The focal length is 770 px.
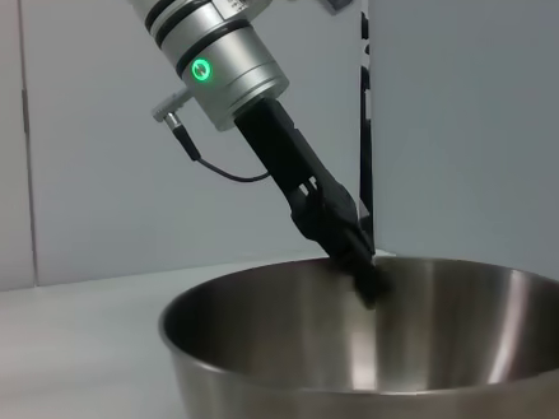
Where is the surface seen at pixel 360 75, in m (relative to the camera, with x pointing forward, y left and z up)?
(0.978, -0.104, 0.171)

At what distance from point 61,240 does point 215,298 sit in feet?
1.512

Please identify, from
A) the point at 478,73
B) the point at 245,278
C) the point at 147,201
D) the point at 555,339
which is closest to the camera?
the point at 555,339

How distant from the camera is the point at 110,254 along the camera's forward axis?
34.56 inches

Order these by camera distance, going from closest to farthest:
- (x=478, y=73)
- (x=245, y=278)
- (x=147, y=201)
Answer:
(x=245, y=278) < (x=478, y=73) < (x=147, y=201)

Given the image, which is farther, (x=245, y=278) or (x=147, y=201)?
(x=147, y=201)

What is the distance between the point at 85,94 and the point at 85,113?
0.81 inches

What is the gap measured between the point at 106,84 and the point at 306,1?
10.31 inches

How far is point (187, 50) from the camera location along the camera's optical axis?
47.3 cm

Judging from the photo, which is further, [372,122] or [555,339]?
[372,122]

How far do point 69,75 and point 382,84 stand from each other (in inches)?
14.72

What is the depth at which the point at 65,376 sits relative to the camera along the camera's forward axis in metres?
0.561

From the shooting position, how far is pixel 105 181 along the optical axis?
86.2 centimetres

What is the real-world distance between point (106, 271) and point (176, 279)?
8.2cm

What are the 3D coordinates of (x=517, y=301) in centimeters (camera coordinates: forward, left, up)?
(42.4, -13.1, -5.1)

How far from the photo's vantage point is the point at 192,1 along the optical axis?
47.1 centimetres

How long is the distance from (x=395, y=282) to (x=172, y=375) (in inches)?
7.35

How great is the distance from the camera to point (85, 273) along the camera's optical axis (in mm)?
866

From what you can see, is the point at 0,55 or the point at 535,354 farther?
the point at 0,55

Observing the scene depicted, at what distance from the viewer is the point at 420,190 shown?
0.903 meters

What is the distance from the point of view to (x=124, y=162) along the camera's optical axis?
86.8 centimetres

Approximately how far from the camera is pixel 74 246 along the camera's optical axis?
85.9cm

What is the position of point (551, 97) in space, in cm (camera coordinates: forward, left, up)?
(69.4, -24.7, 10.2)
